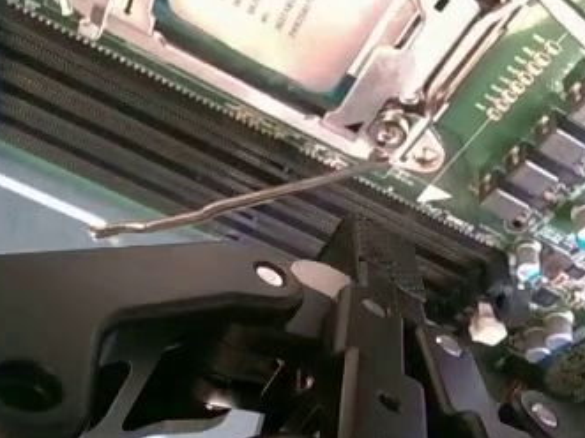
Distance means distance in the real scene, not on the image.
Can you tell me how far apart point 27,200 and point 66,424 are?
13.4cm

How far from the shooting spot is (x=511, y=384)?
0.220 meters

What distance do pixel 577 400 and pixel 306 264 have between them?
0.480 feet

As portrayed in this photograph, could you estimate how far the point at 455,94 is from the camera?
152 millimetres

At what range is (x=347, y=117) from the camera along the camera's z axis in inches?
6.19

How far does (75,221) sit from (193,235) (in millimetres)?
32

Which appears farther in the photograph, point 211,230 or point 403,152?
point 211,230

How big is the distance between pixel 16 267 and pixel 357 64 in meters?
0.085

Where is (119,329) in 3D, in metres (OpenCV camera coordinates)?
(-0.021, 0.014, 0.086)

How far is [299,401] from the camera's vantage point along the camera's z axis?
105 millimetres

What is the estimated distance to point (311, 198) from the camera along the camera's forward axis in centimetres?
18.2

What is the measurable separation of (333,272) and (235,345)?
3.4 cm

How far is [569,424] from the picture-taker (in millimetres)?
114

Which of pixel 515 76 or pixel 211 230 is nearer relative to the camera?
pixel 515 76

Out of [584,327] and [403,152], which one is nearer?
[403,152]

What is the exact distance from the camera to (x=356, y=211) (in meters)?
0.179

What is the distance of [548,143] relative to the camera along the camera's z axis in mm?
150

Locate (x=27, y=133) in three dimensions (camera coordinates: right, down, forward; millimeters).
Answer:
(-66, -21, 183)

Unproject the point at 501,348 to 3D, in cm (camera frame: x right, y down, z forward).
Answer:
(6.6, 4.1, 21.5)

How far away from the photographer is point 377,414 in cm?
8.6

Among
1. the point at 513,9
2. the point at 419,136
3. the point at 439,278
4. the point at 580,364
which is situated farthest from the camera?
the point at 580,364

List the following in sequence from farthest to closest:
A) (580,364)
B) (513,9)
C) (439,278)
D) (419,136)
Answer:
(580,364) > (439,278) > (419,136) > (513,9)

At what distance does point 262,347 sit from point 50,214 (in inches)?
4.13
